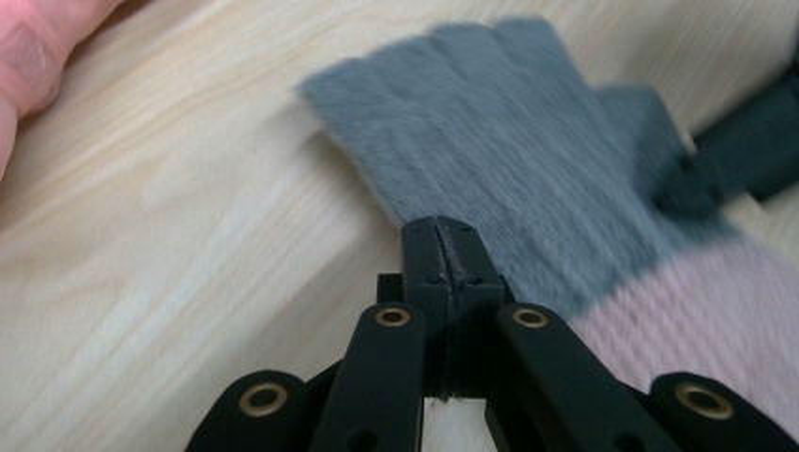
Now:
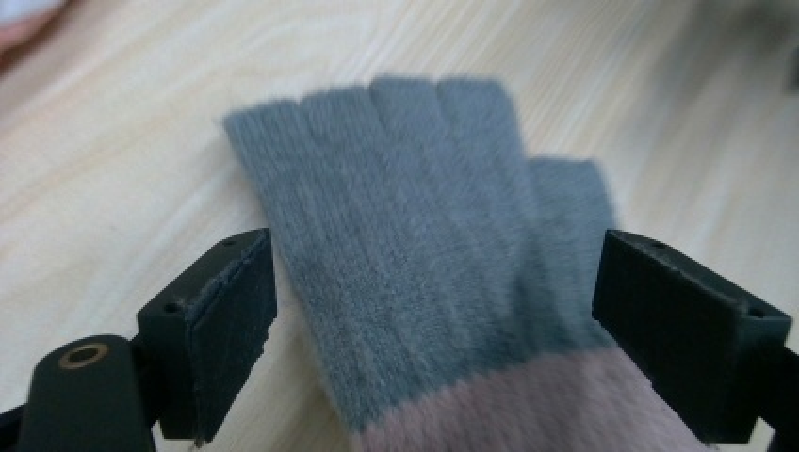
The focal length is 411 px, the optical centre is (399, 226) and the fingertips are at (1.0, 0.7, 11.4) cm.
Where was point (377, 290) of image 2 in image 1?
[513, 226]
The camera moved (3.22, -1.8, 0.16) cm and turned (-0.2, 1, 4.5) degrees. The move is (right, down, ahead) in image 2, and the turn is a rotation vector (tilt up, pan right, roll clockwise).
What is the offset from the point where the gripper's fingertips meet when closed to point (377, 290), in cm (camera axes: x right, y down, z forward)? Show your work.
Match in image 1: (513, 226)
Lens distortion: small
With the camera's turn undone = (513, 226) rotated by (0.2, -1, -4.5) degrees = (505, 216)
Shift in x = 505 - 377 = 128 px
Pixels from centre = 505 - 399 = 106 px
Depth = (focal length · move right - pixels from centre · move ahead) / shift = (411 · 3.22 - 106 · 0.16) / 128 = (1323.42 - 16.96) / 128 = 1306.46 / 128 = 10.2 cm
Right of the camera = (x - centre x) · depth / focal length = (377 - 399) · 10.2 / 411 = -0.5 cm
Down from the camera = (y - centre y) · depth / focal length = (290 - 226) · 10.2 / 411 = 1.6 cm
Offset = (right, down, depth) - fingertips = (-0.5, 1.6, 10.2) - (1.0, 0.7, 11.4) = (-1.5, 0.9, -1.2) cm
Between the fingers? yes
